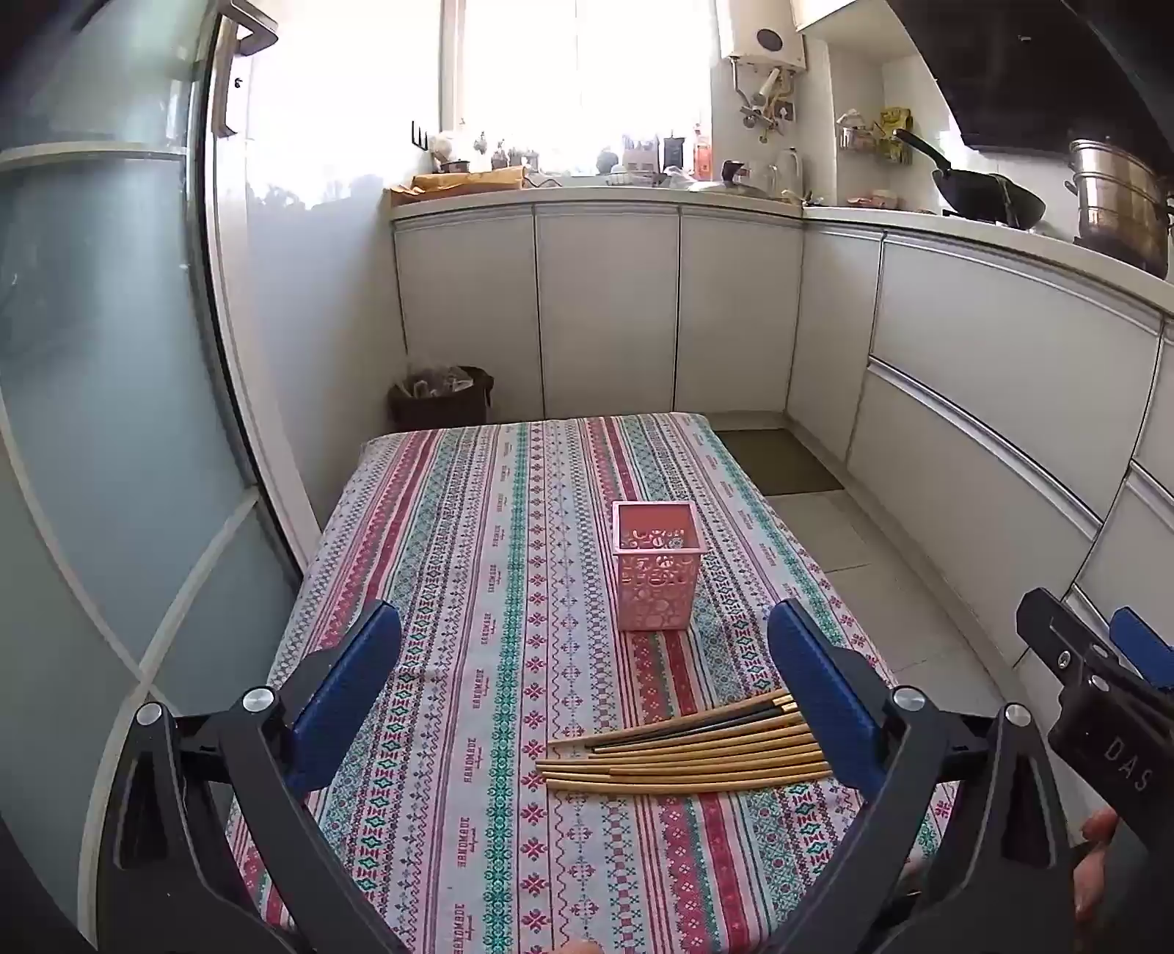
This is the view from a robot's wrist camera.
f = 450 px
To pick up the pink perforated basket located at (658, 588), how wide is it across? Measure in cm.
7.1 cm.
The pink perforated basket located at (658, 588) — how long is it? Measure in cm.
12.4 cm.
From where this photo was taken, how far away is the pink perforated basket located at (658, 588)? Measure in cm.
38.9 cm.
Report the point-to-point distance between the wooden chopstick located at (808, 776) and the pink perforated basket located at (658, 588). Measure in cm.
21.3 cm.
